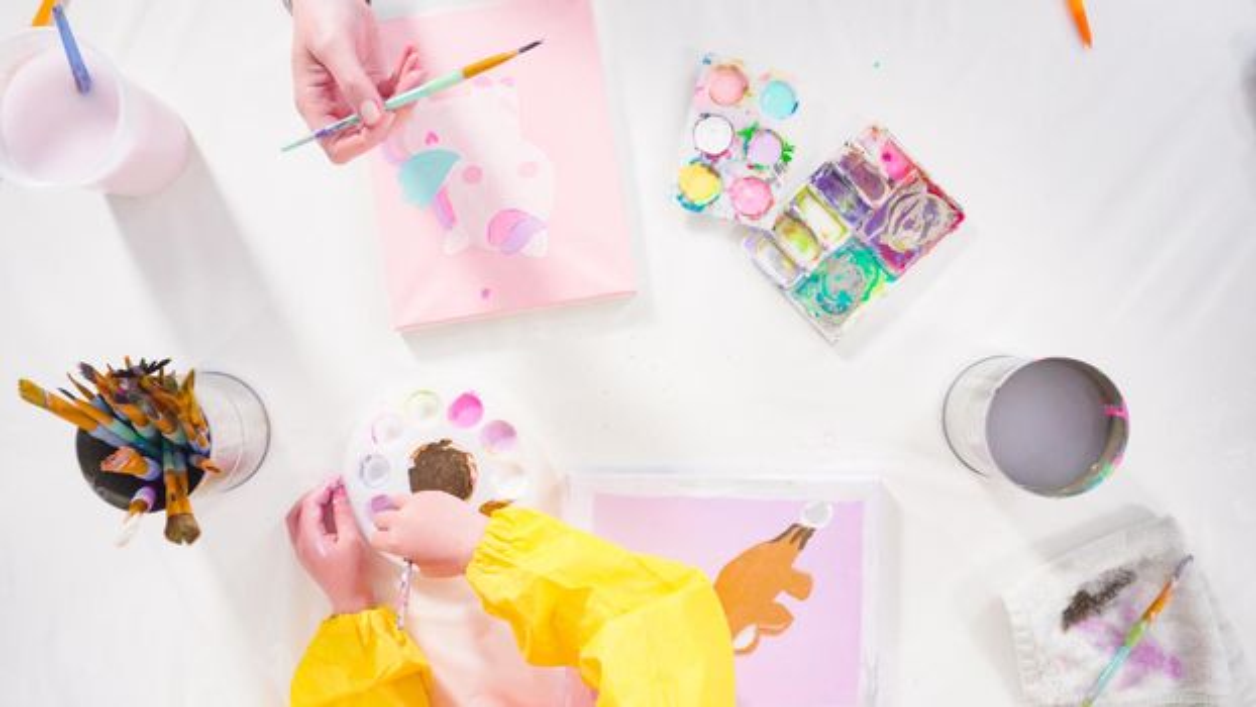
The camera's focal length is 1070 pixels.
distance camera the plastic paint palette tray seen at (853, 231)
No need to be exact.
30in
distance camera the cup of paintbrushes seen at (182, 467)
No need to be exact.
27in
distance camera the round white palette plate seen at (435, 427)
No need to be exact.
30in
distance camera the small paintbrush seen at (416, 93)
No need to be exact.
27in
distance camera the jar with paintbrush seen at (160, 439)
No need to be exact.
27in
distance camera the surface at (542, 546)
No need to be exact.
27in
